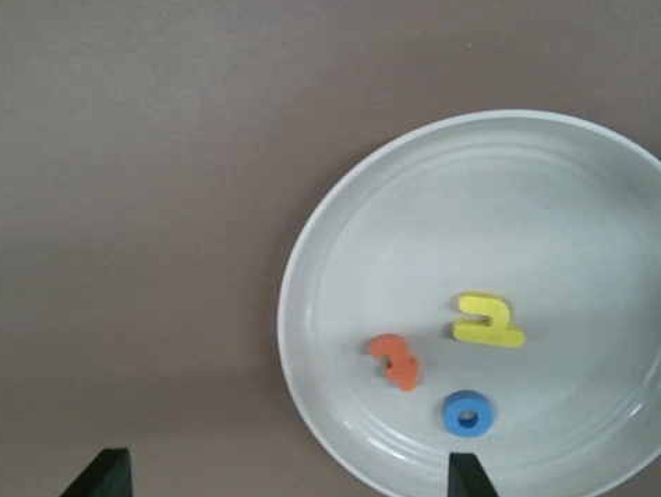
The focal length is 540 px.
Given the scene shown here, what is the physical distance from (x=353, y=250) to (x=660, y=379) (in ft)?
0.519

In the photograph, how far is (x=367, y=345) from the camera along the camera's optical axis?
0.272 meters

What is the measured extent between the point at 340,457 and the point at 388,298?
8.4 centimetres

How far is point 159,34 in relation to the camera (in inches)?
9.94

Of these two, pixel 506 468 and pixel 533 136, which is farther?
pixel 506 468

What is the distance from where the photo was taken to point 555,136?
228 millimetres

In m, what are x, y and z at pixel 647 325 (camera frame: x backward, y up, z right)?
(-0.253, -0.037, 0.151)

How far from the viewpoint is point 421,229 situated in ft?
0.839

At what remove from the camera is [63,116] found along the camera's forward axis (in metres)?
0.266

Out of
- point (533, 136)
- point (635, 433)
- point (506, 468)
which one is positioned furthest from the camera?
point (506, 468)

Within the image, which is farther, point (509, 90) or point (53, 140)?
point (53, 140)

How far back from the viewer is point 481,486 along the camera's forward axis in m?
0.125

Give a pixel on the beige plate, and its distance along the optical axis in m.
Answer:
[342,224], 0.252 m

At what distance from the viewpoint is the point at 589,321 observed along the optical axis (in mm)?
259

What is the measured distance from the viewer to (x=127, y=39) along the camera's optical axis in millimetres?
254

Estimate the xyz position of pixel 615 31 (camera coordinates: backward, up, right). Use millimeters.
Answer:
(-234, 93, 123)

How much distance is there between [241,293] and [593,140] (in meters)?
0.178
